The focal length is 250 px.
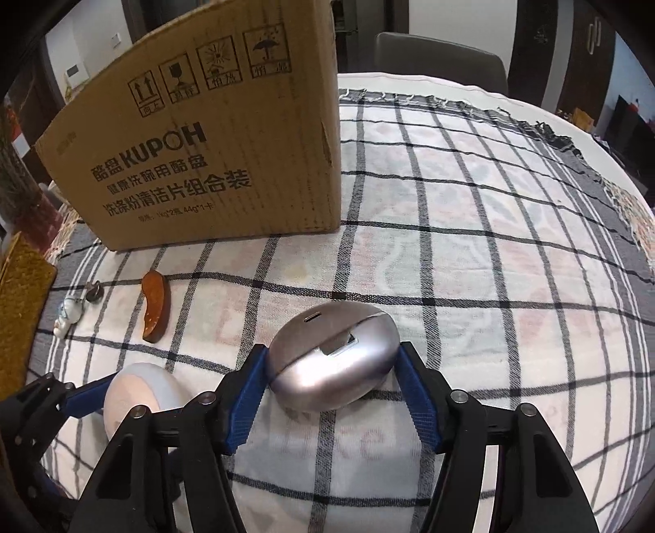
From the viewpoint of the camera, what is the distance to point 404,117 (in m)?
0.27

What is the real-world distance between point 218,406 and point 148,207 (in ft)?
0.48

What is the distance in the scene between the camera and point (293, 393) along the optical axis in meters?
0.10

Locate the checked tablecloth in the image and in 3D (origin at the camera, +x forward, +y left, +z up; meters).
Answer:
[491, 246], at (0.155, -0.116, 0.026)

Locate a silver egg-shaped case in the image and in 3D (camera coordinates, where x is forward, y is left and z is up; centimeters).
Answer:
(334, 363), at (9.6, -0.1, -3.2)

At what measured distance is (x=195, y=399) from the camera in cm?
7.1

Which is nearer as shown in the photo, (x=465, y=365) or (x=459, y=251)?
(x=465, y=365)

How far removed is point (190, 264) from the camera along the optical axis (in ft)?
0.55

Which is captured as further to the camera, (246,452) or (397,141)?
(397,141)

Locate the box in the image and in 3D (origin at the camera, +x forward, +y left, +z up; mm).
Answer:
[217, 156], at (110, 59, 65)

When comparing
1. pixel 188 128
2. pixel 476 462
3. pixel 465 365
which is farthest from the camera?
pixel 465 365

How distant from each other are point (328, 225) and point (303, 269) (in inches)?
1.28

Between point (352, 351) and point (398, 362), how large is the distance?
2.6 centimetres

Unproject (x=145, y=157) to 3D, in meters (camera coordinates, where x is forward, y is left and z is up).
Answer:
(0.102, 0.106, 0.071)

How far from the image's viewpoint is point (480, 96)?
1.138 ft

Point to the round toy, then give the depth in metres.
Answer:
(139, 396), 0.090 metres

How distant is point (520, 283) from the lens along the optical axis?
138mm

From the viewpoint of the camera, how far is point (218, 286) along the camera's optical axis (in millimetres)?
156

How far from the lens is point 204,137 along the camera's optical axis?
9.8 cm

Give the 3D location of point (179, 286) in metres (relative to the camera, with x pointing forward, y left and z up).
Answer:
(0.159, 0.109, -0.003)

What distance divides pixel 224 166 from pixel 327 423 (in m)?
0.14
